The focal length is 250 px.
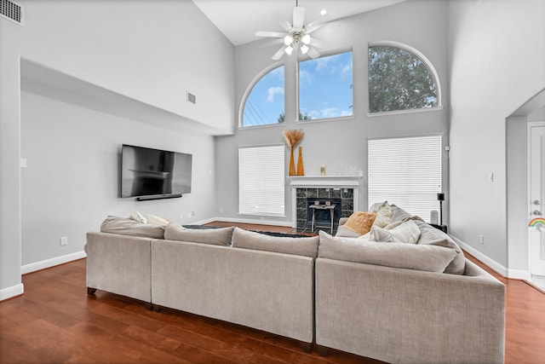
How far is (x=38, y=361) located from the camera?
5.35ft

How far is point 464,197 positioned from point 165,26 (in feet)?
19.8

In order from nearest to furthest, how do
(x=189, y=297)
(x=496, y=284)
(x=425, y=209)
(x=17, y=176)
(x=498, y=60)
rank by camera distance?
(x=496, y=284) < (x=189, y=297) < (x=17, y=176) < (x=498, y=60) < (x=425, y=209)

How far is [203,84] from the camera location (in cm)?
559

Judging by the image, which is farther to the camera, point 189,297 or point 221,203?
point 221,203

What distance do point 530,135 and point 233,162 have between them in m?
5.77

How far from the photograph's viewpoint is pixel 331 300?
1659mm

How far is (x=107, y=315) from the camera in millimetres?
2205

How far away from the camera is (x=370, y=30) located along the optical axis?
5.55 m

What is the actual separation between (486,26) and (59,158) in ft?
20.3

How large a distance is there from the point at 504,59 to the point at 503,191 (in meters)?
1.56

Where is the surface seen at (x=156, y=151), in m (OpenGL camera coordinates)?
(-2.31, 0.61, -4.98)

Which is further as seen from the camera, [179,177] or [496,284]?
[179,177]

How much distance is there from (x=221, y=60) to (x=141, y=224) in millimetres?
5168

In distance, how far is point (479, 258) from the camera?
12.1ft

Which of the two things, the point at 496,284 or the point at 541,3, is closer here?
the point at 496,284

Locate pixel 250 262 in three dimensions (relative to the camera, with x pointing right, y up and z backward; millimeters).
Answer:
(-165, -607, -1899)

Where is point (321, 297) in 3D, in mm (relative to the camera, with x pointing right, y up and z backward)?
(330, -775, -1688)

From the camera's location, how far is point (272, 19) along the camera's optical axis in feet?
18.6

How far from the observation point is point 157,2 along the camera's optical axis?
172 inches

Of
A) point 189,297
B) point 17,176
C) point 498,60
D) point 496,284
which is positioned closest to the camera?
point 496,284

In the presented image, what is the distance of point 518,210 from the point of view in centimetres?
296

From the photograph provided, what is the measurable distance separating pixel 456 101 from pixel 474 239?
8.06ft
